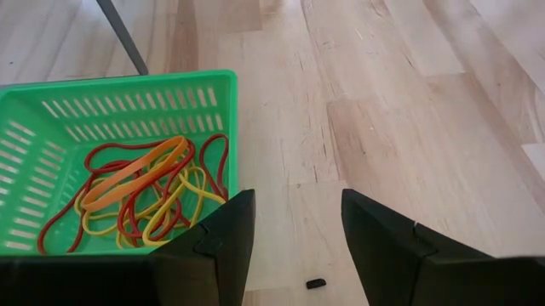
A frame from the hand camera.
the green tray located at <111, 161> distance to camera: 8.2 inches
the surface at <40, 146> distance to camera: 7.5 inches
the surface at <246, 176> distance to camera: 8.0 inches
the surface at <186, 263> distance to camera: 1.8 inches
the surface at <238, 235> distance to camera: 3.1 inches
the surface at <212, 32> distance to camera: 11.3 inches
